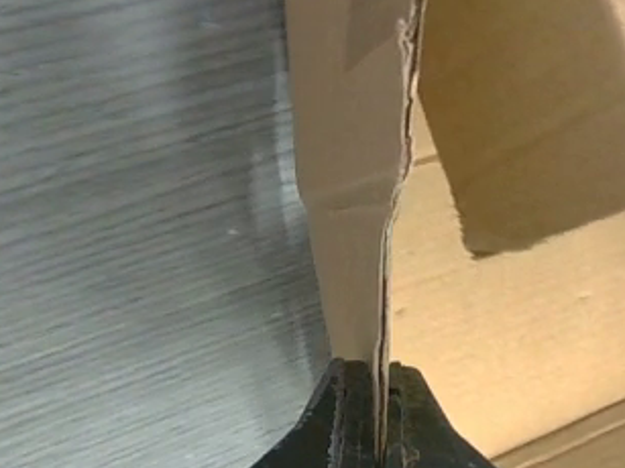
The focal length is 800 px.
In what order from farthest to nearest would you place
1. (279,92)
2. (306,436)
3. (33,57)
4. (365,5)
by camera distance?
1. (279,92)
2. (33,57)
3. (365,5)
4. (306,436)

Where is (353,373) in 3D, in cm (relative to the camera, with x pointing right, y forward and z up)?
(0.7, 13.4, -2.4)

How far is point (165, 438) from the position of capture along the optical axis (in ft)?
0.694

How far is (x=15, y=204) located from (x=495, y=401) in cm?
14.6

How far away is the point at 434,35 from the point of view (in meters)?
0.140

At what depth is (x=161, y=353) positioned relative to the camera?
0.678ft

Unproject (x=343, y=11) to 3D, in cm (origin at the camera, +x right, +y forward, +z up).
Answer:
(0.6, 15.1, 4.1)

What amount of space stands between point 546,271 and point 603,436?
63 millimetres

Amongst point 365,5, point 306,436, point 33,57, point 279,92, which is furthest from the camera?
point 279,92

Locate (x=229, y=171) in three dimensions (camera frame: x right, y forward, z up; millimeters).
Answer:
(-20, 203, 15)

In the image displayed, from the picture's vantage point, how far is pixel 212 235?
20.5cm

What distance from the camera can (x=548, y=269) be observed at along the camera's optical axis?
239 mm

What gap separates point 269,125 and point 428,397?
10.3 cm

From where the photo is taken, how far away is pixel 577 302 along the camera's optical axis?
24.5cm

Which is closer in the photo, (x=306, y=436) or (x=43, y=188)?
(x=306, y=436)

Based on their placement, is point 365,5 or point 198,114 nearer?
point 365,5

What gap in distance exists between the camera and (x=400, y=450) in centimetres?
9.6

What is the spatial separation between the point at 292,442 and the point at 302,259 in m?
0.116

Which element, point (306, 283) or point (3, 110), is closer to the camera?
point (3, 110)

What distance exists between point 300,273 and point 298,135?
0.043 metres

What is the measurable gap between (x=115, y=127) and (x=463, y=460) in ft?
0.422

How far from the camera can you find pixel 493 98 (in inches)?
5.09

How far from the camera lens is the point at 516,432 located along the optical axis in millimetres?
247
